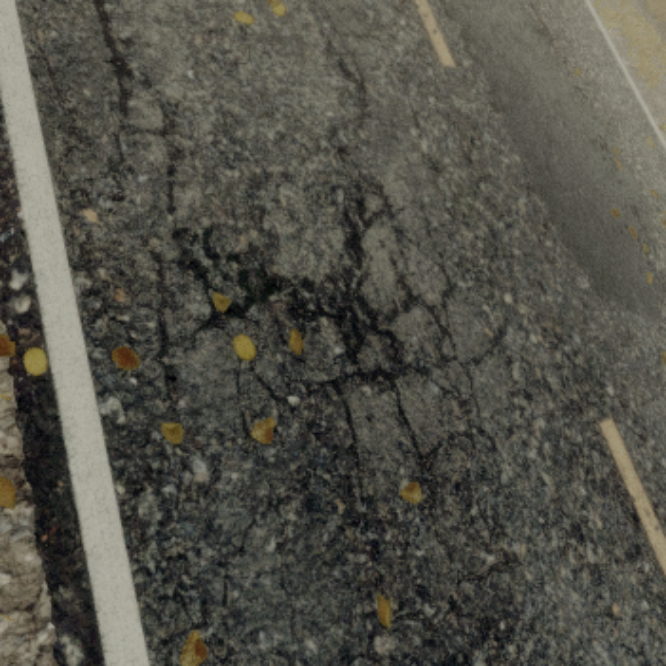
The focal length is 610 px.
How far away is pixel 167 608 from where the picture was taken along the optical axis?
3.24m

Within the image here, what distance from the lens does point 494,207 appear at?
508cm

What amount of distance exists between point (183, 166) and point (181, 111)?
43cm

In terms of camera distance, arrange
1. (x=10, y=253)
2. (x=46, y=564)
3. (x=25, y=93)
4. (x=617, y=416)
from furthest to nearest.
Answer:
(x=617, y=416) → (x=25, y=93) → (x=10, y=253) → (x=46, y=564)

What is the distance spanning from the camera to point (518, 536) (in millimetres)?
4162

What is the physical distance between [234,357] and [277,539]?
1.01 m

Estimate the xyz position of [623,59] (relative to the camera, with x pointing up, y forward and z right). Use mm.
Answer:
(3921, 7831, 4176)

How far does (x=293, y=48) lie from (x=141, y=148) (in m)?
1.61

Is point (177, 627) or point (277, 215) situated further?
point (277, 215)

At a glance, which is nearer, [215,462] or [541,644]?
[215,462]

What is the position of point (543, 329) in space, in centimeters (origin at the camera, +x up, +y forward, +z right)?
(5, 488, 174)

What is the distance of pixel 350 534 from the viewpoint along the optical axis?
3692 millimetres

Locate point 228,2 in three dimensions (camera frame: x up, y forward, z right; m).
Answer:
(2.58, 4.48, -0.81)

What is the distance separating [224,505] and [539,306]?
2.93 m

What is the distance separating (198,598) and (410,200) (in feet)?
9.73

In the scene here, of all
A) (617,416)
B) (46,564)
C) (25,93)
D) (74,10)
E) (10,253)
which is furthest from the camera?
(617,416)

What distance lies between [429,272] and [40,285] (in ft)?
8.33

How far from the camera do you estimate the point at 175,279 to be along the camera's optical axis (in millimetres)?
3691

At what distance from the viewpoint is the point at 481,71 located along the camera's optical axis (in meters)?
5.66

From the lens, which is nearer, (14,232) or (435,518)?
(14,232)

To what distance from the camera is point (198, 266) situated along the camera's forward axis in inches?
148

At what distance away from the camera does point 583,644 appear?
4133 mm

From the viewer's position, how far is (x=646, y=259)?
5.98 m
